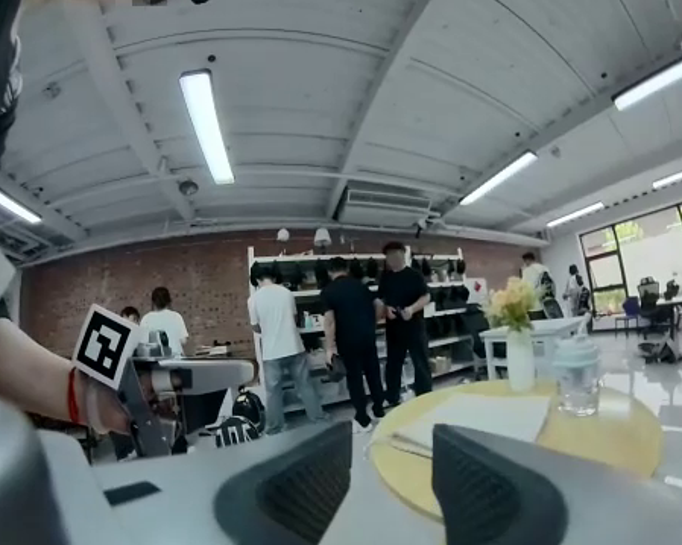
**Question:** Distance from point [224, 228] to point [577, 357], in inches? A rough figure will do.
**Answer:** 152 in

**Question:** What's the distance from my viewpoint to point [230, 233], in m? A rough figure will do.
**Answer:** 3.44 m

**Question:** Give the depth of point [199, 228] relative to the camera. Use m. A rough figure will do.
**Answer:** 3.25 m

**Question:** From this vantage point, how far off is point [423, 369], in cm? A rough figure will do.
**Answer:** 209 cm

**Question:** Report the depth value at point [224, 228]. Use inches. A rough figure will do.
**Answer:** 132 in

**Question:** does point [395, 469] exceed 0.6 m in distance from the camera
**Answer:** Nope

